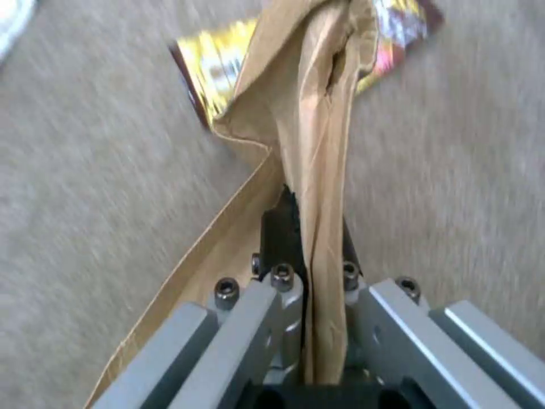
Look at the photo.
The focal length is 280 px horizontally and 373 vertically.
Does the point at <283, 41> lie beyond 20 cm of the camera?
1: Yes
2: No
2

Does the point at <469, 66> lie beyond 50 cm of the camera?
1: Yes
2: No
2

Does the point at <152, 128> lie beyond 9 cm of the camera?
1: No
2: Yes
2

Does the point at <161, 184> lie beyond 40 cm of the camera?
1: Yes
2: No
2

Does the point at <478, 162> lie beyond 43 cm of the camera?
1: Yes
2: No
2

Does the point at <319, 261> lie beyond 20 cm of the camera?
1: Yes
2: No
2

Tell me the distance from the viewpoint to the point at <167, 165>.
1: 20.6 cm
2: 10.0 cm
1

Taking depth into account, what's the distance between the point at <152, 128> and the point at <469, 66>?
1: 25.6 cm
2: 37.0 cm
1

